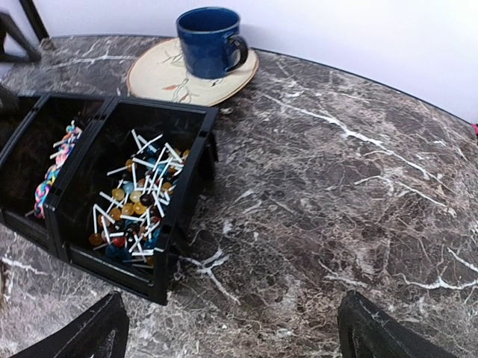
### What would it take, sideways and vertically, for the arm to point at the pale round coaster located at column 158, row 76? Give it in centimeters.
11.7 left, 7.4 up

### hand lined up w/ the black tray located at column 184, row 124 to within 3 cm?
No.

### What's the approach distance from the fingertips to the pale round coaster? Give it in centimeters. Number only.
34.2

